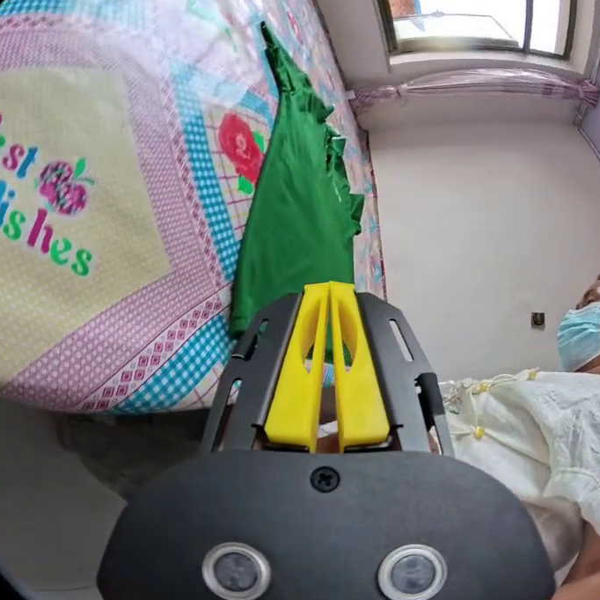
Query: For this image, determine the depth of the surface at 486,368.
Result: Roughly 1.41m.
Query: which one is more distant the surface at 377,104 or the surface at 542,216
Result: The surface at 377,104.
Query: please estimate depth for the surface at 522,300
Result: Roughly 1.31m.
